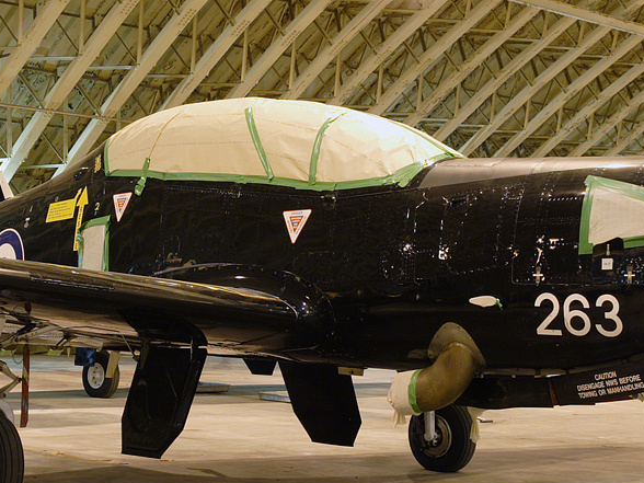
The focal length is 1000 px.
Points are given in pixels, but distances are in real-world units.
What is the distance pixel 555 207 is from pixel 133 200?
288 centimetres

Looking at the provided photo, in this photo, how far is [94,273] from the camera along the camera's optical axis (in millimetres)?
5194

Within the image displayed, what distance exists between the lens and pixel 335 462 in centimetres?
757

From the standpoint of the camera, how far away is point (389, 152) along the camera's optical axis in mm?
5994

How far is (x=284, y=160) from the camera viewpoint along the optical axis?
6198mm

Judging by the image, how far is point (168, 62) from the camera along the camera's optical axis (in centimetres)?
2422

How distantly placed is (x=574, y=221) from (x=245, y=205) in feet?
6.79

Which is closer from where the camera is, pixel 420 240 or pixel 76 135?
pixel 420 240

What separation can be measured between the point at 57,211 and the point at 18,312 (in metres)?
1.81

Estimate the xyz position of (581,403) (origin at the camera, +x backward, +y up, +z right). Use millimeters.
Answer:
(-5186, -830, 1321)

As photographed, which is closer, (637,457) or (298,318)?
(298,318)

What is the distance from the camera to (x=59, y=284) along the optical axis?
4966 millimetres

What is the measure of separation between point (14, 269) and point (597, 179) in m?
2.93

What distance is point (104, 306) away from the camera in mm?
5175

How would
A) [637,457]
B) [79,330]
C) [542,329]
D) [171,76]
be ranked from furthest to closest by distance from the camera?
[171,76] → [637,457] → [79,330] → [542,329]

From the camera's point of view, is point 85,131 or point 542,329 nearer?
point 542,329

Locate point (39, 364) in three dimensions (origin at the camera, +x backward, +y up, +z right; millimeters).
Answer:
(-21505, -2671, -6149)

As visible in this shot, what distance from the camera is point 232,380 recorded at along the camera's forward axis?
57.9ft

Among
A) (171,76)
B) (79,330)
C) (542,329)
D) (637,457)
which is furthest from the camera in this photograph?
(171,76)

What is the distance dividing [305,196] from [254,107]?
30.2 inches

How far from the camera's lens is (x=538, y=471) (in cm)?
740

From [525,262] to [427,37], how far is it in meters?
22.6

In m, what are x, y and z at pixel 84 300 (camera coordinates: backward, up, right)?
(-5.07, -0.30, -1.21)
